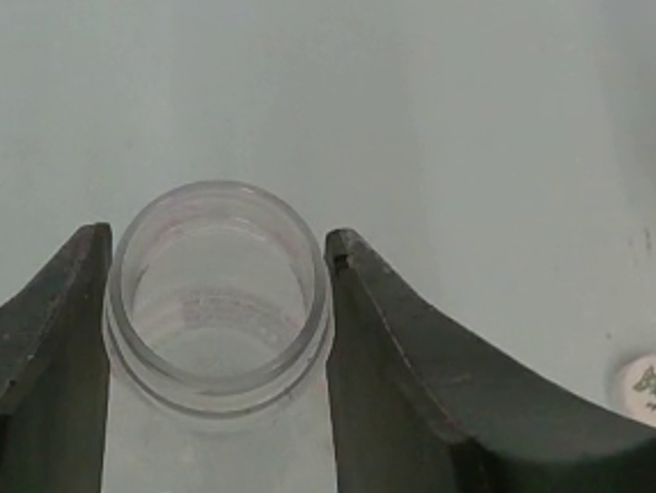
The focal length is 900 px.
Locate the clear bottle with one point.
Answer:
[219,462]

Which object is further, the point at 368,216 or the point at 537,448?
the point at 368,216

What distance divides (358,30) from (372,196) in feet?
0.275

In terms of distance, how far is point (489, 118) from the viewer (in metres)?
0.396

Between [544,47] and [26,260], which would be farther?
[544,47]

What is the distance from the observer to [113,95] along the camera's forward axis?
0.388 meters

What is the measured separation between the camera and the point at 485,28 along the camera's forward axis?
414mm

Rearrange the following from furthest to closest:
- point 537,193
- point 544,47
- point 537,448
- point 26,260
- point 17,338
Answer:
1. point 544,47
2. point 537,193
3. point 26,260
4. point 17,338
5. point 537,448

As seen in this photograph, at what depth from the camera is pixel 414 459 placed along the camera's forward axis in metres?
0.078

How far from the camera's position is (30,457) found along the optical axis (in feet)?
0.265

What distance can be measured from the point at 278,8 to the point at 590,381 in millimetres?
208

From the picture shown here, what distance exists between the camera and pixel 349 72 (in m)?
0.400

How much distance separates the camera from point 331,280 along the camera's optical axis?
134mm

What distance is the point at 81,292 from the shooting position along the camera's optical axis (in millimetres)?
113

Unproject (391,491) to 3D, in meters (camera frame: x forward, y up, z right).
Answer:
(0.090, -0.023, 0.006)

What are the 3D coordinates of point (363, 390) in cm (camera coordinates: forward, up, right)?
(10.5, -1.6, 0.4)

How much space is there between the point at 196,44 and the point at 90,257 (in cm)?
29.2

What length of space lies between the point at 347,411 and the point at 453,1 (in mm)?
333
